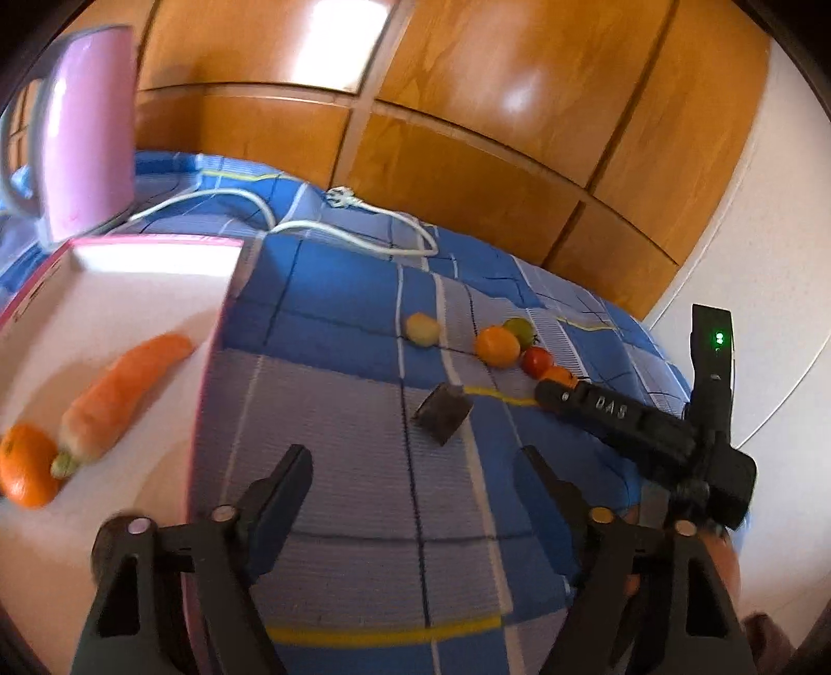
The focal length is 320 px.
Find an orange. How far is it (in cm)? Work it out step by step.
Location: (497, 345)
Edge pixels: (486, 363), (508, 330)
Size in pixels = sqrt((508 - 486)**2 + (363 - 330)**2) = 40 px
Actual size ~ 3.4 cm
Depth = focal length * actual size / size in pixels = 320 * 3.4 / 40 = 27.2 cm
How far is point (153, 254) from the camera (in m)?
0.178
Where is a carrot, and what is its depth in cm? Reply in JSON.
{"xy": [139, 373], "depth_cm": 11.6}
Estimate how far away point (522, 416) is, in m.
0.232
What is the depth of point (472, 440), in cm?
19.7
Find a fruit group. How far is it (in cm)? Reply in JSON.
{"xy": [523, 331], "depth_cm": 28.0}
